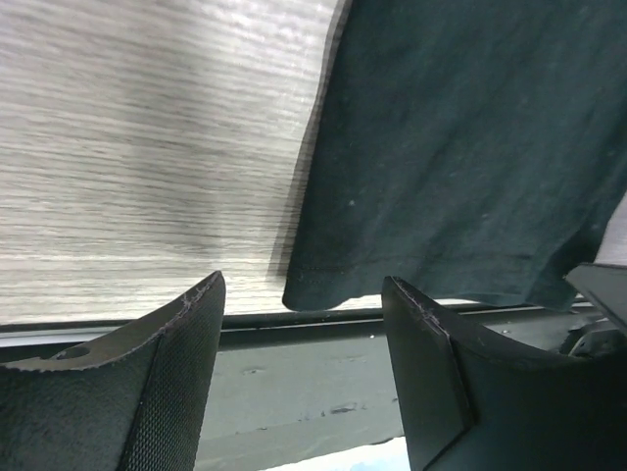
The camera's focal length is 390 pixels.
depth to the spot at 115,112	4.6 inches.
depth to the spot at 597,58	7.1 inches.
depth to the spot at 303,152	5.8 inches.
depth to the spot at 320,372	8.5 inches.
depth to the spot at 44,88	4.2 inches.
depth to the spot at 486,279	8.8 inches.
